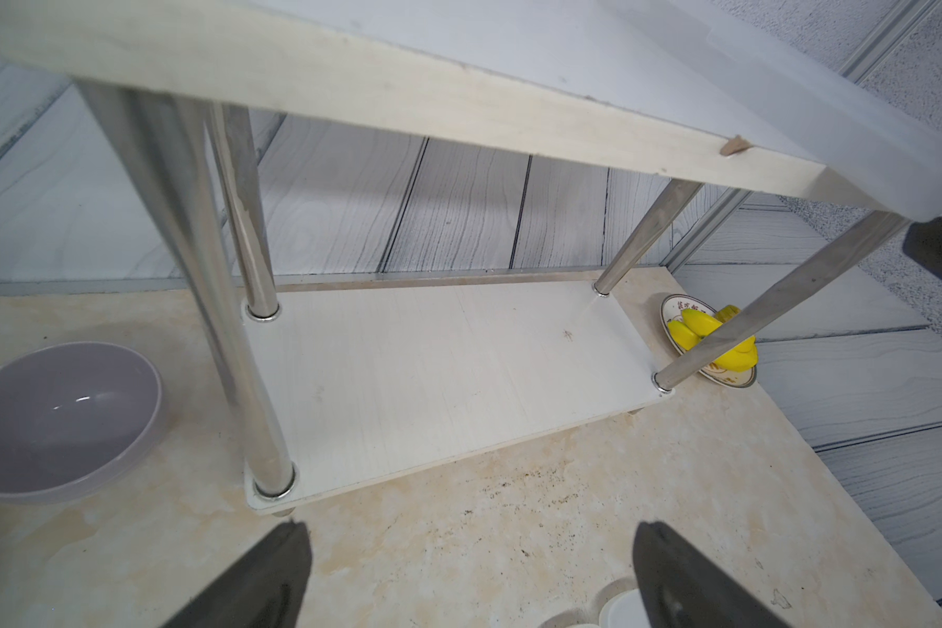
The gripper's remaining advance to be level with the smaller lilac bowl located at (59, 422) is 155 millimeters.
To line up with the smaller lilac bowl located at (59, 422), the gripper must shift left.
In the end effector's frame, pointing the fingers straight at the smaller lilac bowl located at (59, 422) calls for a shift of 317 millimeters left and 95 millimeters down.
